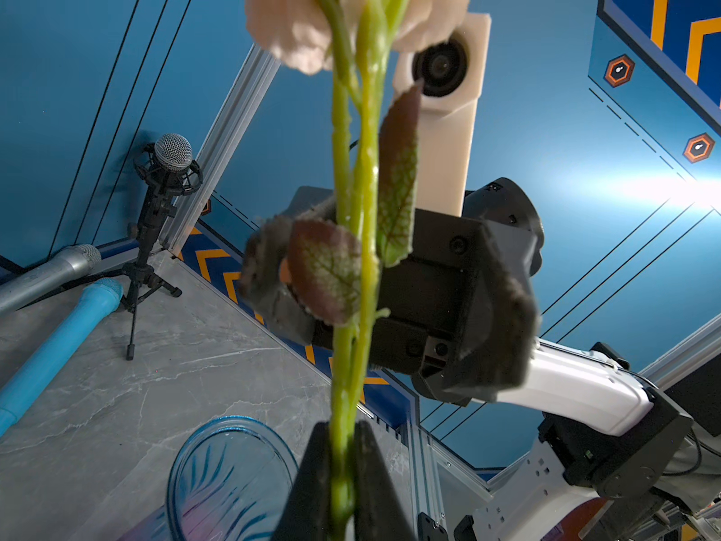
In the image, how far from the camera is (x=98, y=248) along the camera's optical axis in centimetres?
51.8

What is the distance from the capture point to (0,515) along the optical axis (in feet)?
0.858

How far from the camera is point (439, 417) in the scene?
2.615 ft

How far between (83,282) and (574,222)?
893 millimetres

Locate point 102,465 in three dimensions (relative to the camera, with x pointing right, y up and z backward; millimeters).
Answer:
(-297, -209, -333)

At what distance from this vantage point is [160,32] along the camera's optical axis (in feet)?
1.209

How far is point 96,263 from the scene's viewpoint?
47.3 cm

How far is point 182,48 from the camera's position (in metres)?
0.413

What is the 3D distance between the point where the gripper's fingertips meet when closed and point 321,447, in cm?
2.0

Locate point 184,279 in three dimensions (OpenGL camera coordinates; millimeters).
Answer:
(-379, -17, -630)

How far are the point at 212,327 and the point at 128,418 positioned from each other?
0.709ft

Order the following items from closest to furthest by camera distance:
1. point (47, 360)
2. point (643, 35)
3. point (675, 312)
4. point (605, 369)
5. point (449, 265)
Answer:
point (449, 265) → point (605, 369) → point (47, 360) → point (643, 35) → point (675, 312)

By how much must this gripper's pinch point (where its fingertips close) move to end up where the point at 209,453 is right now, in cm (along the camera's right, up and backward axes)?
(-10.8, -7.9, -12.7)

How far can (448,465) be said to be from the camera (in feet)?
2.600

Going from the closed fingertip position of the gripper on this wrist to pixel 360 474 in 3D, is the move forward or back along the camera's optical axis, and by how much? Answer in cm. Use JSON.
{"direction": "back", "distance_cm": 2.4}

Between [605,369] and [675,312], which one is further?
[675,312]

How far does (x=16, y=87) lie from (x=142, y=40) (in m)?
0.144

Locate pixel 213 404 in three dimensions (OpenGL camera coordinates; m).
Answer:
(-0.237, -0.200, -0.475)

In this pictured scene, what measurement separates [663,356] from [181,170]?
1022 millimetres

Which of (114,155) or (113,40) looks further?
(114,155)

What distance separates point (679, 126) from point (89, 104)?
92.0cm

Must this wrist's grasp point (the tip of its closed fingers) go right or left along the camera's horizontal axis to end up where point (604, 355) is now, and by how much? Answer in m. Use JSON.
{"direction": "right", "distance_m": 0.269}

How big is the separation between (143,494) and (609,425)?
0.506m

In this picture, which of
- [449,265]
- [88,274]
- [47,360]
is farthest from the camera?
[88,274]

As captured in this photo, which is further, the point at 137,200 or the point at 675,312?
the point at 675,312

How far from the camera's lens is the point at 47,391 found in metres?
0.343

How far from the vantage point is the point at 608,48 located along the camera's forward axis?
0.537 metres
